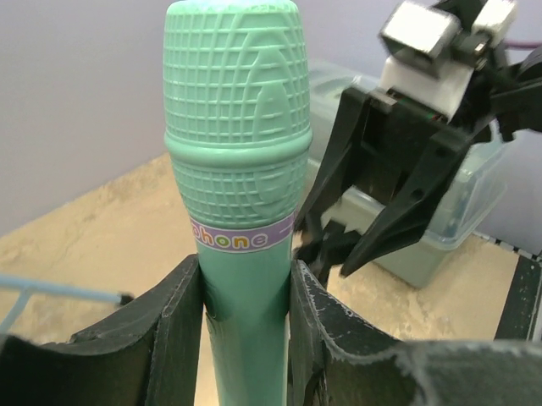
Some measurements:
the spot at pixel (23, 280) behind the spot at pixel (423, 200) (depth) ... 0.112 m
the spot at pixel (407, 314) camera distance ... 0.517 m
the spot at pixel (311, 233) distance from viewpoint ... 0.281 m
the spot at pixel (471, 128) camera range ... 0.274 m
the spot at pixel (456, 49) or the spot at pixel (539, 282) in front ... The spot at pixel (456, 49)
